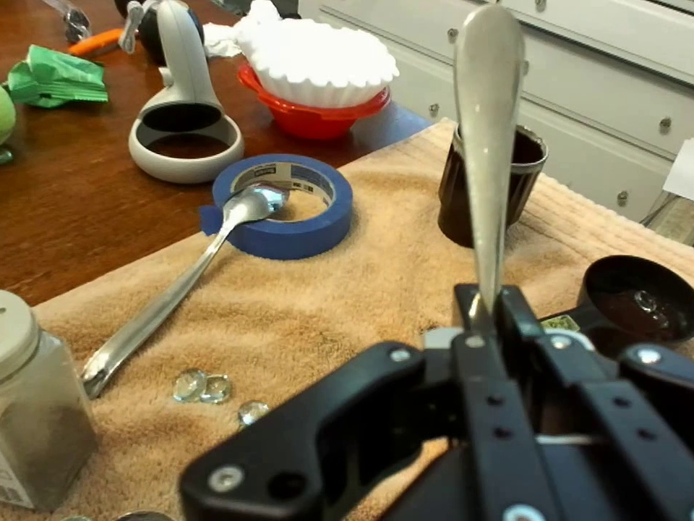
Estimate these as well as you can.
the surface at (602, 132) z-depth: 1.56 meters.
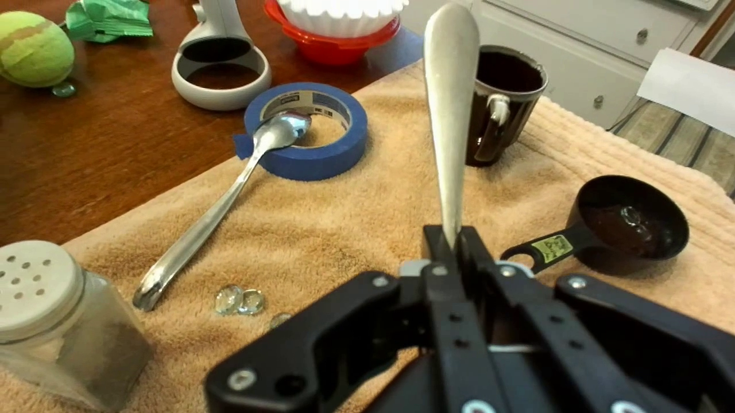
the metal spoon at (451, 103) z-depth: 0.17 meters.
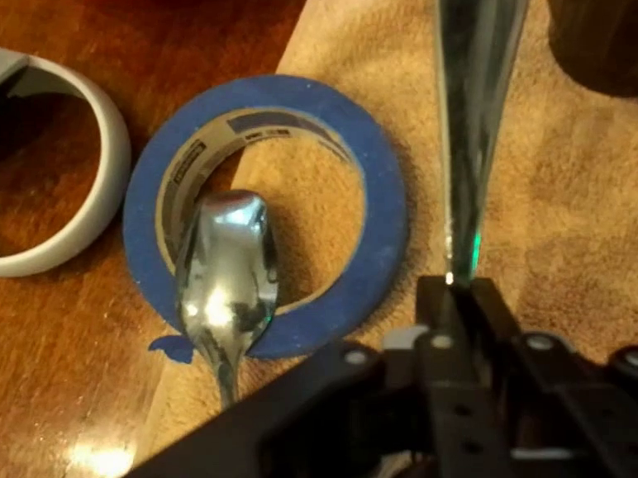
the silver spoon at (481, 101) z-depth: 0.14 meters.
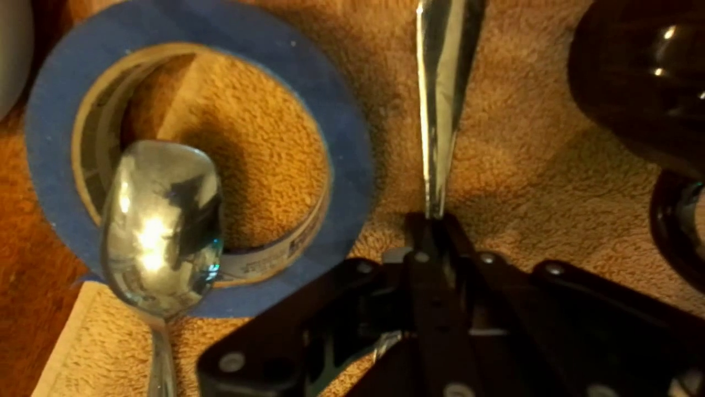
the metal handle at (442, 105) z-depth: 0.15 meters.
